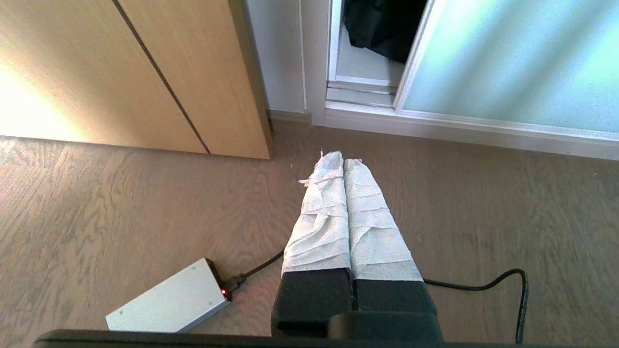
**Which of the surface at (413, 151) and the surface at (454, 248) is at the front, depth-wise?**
The surface at (454, 248)

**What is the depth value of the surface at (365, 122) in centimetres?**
83.2 cm

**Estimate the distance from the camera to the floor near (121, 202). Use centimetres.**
77.5 cm

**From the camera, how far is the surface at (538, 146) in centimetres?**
81.5 cm

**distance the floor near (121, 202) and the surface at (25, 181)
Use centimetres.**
27.2 cm

